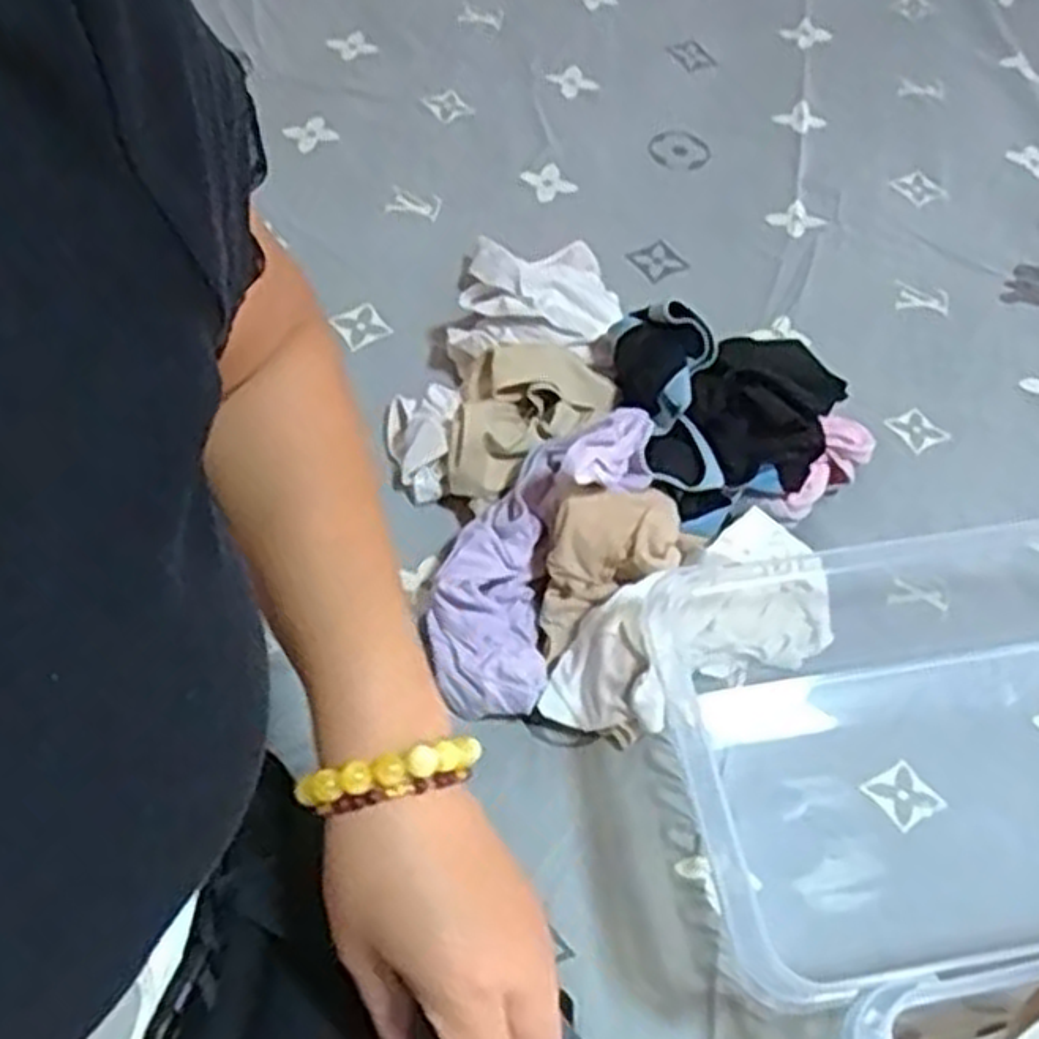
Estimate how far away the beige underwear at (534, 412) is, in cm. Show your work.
Endpoints: (447, 493), (602, 374)
True size ≈ 13.4 cm
Size in the image = √((602 - 447)² + (493 - 374)²) = 195 px
Focal length ≈ 1050 px
Distance from the camera = focal length × true size / size in the image = 1050 × 13.4 / 195 = 72.2 cm
